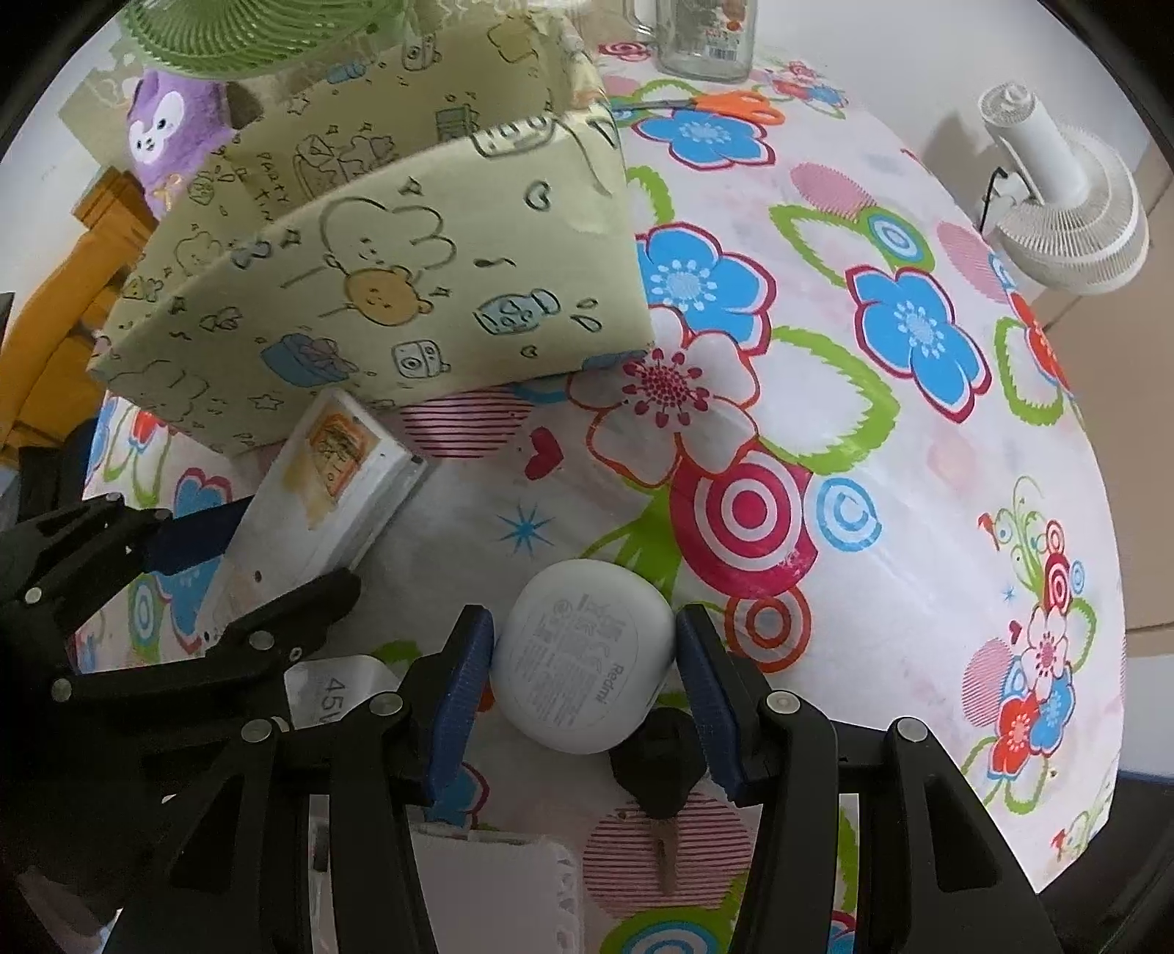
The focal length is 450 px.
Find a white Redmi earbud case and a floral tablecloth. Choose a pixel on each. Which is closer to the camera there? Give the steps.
White Redmi earbud case: pixel (582, 660), depth ~ 10.6 cm
Floral tablecloth: pixel (880, 514), depth ~ 13.6 cm
Depths: 10.6 < 13.6
Answer: white Redmi earbud case
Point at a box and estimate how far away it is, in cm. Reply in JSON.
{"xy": [382, 293], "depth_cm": 9.9}
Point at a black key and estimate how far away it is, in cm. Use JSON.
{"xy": [660, 764], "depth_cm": 12.0}
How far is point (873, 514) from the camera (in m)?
0.14
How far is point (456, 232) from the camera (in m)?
0.09
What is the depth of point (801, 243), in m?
0.17
